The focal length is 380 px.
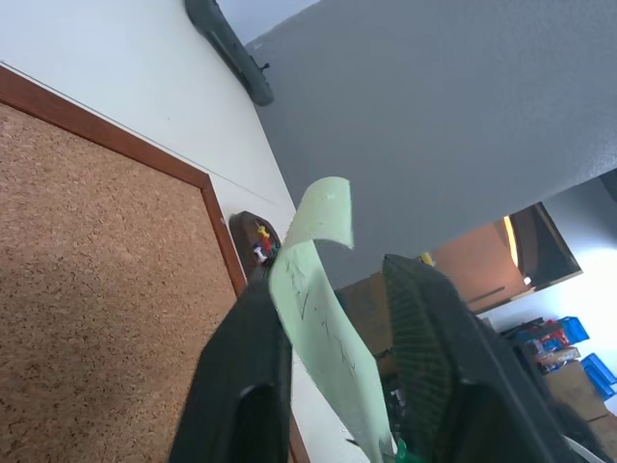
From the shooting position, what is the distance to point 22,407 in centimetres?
10.8

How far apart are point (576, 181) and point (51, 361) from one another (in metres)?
0.753

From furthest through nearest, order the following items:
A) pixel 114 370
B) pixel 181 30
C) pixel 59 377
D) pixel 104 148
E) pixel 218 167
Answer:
1. pixel 181 30
2. pixel 218 167
3. pixel 104 148
4. pixel 114 370
5. pixel 59 377

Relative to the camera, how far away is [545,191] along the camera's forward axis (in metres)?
0.638

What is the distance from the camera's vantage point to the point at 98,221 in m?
0.169

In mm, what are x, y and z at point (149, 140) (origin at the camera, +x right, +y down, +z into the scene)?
(-113, -68, 271)

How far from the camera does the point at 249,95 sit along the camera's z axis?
691 millimetres

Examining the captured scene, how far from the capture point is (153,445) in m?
0.144

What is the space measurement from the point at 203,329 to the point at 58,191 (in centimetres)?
10.0

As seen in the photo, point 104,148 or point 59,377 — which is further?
point 104,148

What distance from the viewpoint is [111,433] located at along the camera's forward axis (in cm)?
12.9

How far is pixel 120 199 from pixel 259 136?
0.453 metres

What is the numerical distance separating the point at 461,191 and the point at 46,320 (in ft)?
2.110

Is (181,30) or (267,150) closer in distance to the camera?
(181,30)

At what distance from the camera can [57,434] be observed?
113 millimetres

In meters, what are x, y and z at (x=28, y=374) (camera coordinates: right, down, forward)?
(-0.084, 0.042, 0.113)

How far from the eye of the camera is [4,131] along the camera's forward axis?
0.143 metres

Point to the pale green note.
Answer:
[313,289]
